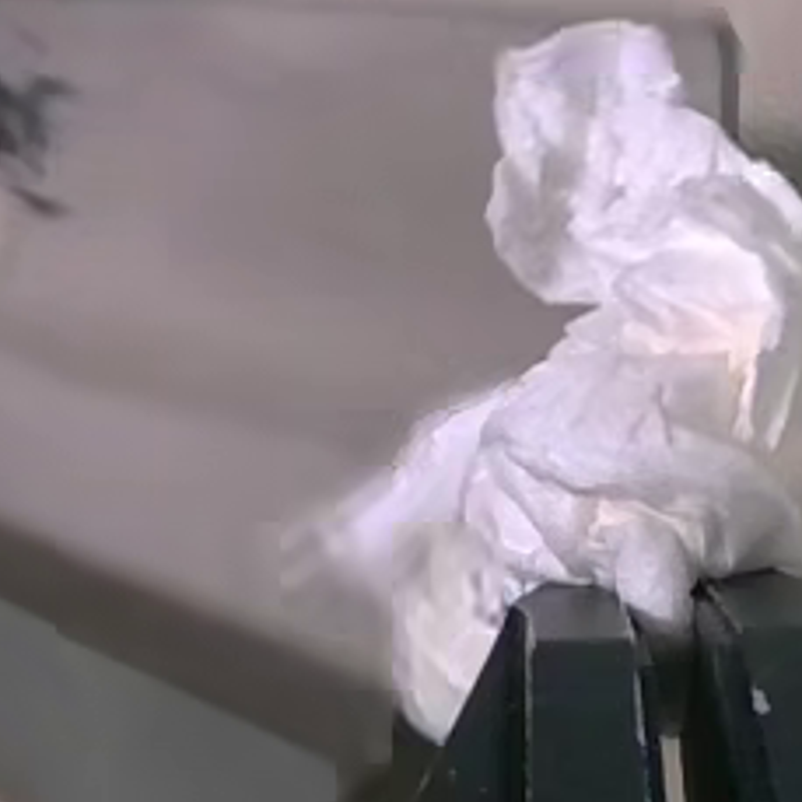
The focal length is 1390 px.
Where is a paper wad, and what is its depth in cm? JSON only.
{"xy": [656, 422], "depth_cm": 10.2}
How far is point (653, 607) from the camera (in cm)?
9.3
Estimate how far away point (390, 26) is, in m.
0.187
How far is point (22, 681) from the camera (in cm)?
15.1
